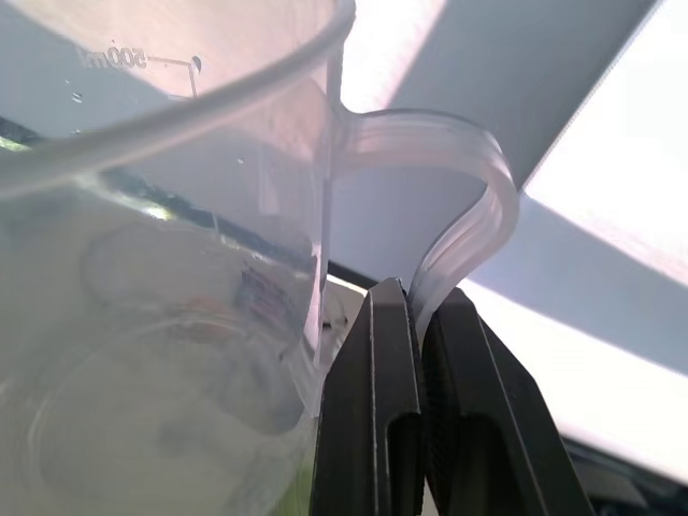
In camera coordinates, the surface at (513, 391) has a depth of 62 mm.
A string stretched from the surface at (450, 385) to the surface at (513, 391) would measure 9 mm.
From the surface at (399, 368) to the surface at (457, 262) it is 21 mm.
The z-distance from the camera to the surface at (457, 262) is 74 mm.
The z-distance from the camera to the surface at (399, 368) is 67 mm.
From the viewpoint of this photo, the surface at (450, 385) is 67 mm away.
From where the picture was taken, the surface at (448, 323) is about 71 mm away.
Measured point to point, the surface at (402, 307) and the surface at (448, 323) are 8 mm apart.
